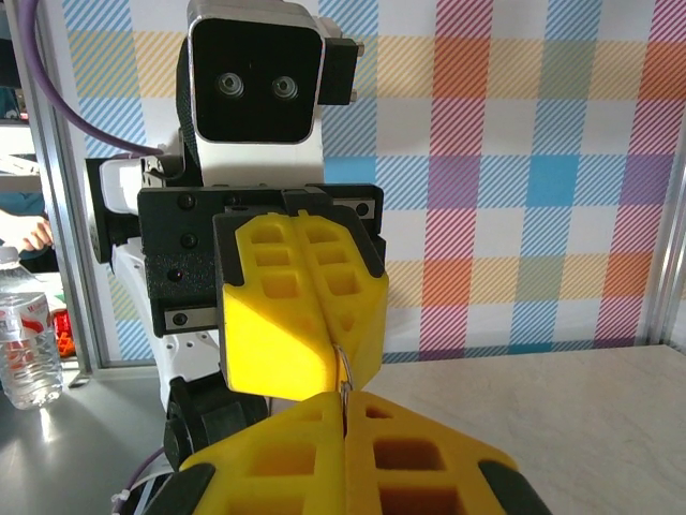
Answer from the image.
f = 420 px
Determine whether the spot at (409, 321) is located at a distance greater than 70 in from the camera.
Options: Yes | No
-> No
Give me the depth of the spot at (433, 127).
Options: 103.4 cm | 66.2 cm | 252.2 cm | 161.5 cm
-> 66.2 cm
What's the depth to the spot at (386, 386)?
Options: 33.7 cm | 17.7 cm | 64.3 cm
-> 64.3 cm
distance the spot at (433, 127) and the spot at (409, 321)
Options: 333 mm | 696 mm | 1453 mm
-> 333 mm
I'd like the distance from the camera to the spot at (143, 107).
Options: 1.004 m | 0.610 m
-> 0.610 m
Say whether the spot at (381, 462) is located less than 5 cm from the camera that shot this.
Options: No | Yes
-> No
